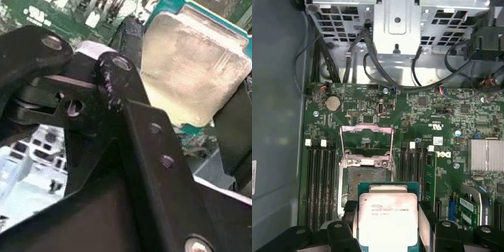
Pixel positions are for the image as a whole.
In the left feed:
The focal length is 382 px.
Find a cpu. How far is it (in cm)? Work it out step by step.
Location: (194, 66)
Edge pixels: (143, 39), (234, 91)
Apparent size = sqrt((234 - 143)**2 + (91 - 39)**2) = 105 px
Actual size ~ 4.1 cm
Depth = focal length * actual size / apparent size = 382 * 4.1 / 105 = 14.9 cm
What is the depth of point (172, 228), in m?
0.06
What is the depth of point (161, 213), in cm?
6.6
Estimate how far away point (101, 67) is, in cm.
10.9
